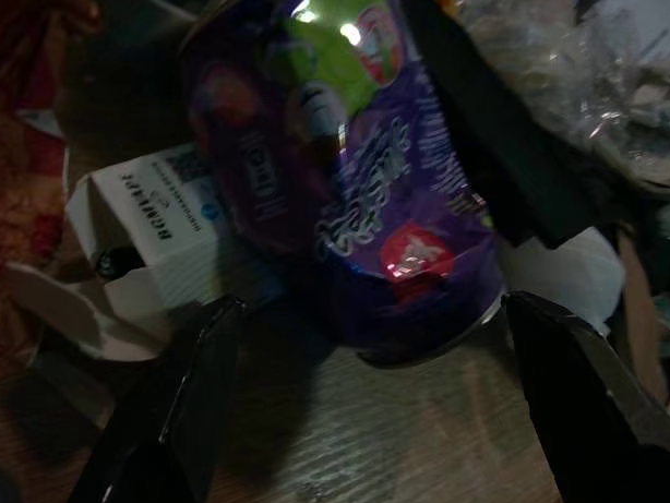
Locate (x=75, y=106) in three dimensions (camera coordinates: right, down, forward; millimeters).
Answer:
(-73, -41, 125)

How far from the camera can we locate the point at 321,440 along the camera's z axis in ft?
0.42

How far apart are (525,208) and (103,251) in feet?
0.40

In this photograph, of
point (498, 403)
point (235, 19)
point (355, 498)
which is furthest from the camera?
point (498, 403)

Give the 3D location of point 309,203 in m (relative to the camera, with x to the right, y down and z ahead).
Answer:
(-0.006, -0.011, 0.098)

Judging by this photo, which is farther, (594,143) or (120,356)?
(594,143)

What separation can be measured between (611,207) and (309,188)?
144 mm

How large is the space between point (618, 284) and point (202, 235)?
143 mm

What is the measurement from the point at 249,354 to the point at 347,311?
0.145 ft

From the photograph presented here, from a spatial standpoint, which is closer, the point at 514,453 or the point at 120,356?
the point at 120,356

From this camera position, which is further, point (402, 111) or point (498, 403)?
point (498, 403)

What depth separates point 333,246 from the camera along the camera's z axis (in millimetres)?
95

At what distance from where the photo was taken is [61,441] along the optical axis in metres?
0.10

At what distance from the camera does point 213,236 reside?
109 millimetres

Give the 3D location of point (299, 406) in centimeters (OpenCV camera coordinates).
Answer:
(-1.1, 4.6, 13.0)

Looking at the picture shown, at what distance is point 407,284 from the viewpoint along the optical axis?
3.94 inches

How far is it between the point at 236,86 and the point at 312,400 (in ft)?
0.29

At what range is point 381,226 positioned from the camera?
102mm

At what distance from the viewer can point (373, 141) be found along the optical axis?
0.10 metres

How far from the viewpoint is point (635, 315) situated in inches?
6.76

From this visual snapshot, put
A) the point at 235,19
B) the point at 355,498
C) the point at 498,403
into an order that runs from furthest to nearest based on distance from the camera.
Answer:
the point at 498,403 → the point at 355,498 → the point at 235,19

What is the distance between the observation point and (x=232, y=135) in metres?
0.10

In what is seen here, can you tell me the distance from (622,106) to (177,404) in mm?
186
